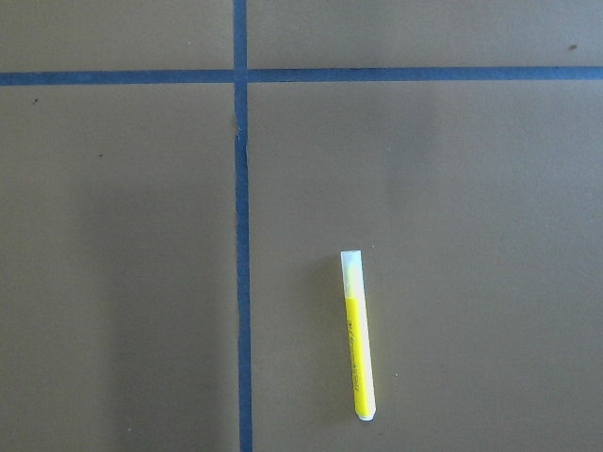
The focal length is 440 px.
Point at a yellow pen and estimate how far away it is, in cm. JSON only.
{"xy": [350, 258], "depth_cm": 34.3}
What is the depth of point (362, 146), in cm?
34.3
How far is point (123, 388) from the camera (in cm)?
34.9
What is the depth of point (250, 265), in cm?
34.6
